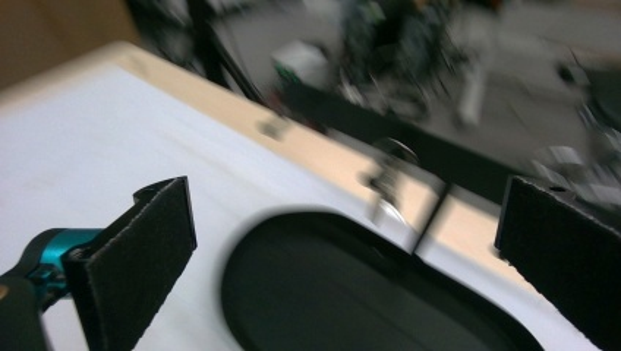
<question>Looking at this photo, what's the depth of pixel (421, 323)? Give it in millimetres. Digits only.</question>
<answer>286</answer>
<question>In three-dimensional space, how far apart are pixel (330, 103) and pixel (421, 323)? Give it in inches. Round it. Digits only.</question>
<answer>9</answer>
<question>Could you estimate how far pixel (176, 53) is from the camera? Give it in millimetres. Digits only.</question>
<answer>1684</answer>
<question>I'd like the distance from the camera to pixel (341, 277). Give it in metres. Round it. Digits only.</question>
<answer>0.32</answer>
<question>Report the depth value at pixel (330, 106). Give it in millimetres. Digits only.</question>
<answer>196</answer>
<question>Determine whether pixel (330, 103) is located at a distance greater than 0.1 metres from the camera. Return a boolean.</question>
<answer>True</answer>
